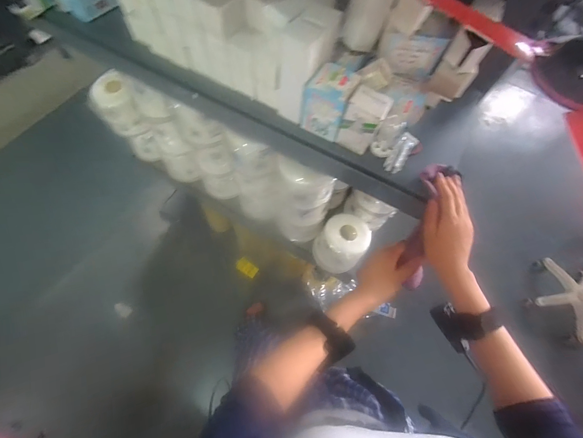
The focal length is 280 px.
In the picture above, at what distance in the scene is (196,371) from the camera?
4.770ft

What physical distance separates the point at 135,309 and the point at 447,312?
149.6cm

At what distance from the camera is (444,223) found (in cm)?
41.5

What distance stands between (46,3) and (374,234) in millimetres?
957

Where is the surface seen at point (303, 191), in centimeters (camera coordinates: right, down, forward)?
(2.6, -6.1, 62.8)

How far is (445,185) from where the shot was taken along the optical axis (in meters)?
0.428

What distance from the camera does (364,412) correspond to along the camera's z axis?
0.415 meters

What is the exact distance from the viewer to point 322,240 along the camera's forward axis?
32.57 inches

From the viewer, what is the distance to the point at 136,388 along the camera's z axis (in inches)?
51.97

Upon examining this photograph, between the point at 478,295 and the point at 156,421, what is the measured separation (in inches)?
57.68

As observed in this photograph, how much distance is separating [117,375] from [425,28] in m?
1.681

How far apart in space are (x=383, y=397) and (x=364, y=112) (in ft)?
1.492

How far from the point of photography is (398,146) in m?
0.434

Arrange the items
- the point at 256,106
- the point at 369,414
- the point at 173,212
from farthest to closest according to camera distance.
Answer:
the point at 173,212
the point at 256,106
the point at 369,414

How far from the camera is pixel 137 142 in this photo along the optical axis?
0.938 metres

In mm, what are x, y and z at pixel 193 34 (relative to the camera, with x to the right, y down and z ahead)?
(-151, -284, 438)

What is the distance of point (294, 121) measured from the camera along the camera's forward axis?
0.473 metres

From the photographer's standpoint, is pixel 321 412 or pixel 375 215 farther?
pixel 375 215

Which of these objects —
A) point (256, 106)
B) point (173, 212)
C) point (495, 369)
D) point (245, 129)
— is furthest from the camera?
point (173, 212)

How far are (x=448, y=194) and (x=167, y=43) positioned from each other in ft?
1.697

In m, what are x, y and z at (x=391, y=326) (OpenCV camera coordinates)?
(0.226, 0.242, 0.638)

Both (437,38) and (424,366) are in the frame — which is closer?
(437,38)

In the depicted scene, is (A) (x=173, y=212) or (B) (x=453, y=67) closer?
(B) (x=453, y=67)
